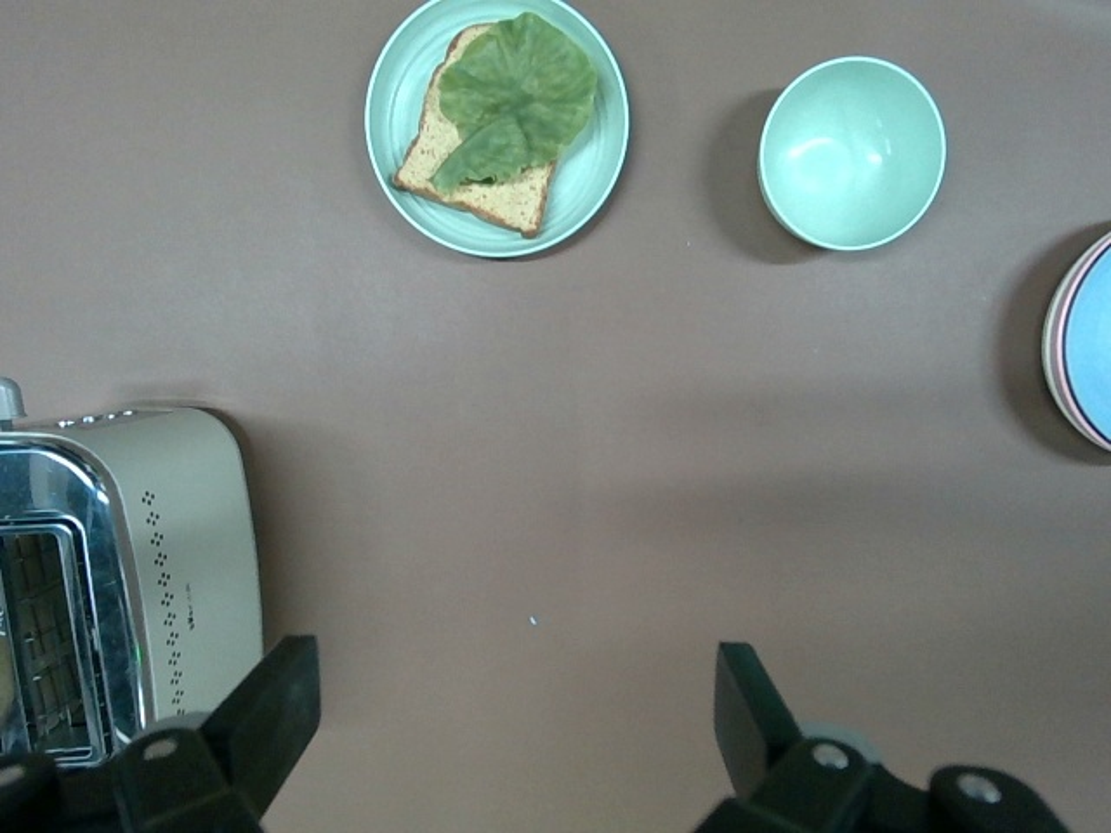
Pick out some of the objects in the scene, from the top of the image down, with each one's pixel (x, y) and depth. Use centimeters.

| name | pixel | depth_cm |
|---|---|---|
| green lettuce leaf | [519, 94] | 49.8 |
| mint green bowl | [853, 150] | 52.2 |
| mint green plate | [585, 177] | 52.3 |
| bread slice | [519, 203] | 51.3 |
| blue plate | [1061, 306] | 51.5 |
| silver toaster | [131, 597] | 39.7 |

